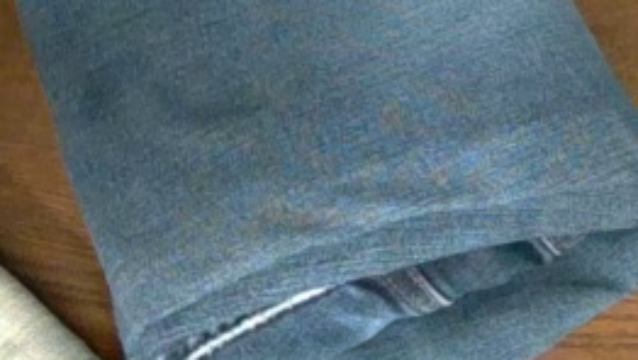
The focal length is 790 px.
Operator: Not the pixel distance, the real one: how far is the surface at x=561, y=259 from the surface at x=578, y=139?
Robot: 4.6 centimeters
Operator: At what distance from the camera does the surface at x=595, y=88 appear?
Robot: 25.9 centimeters
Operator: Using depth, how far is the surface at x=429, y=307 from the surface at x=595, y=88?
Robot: 9.4 centimeters
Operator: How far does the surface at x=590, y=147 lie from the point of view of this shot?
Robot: 24.9 centimeters
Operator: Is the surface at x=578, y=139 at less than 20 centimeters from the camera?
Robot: no
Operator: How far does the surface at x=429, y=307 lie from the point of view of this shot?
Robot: 27.0 centimeters
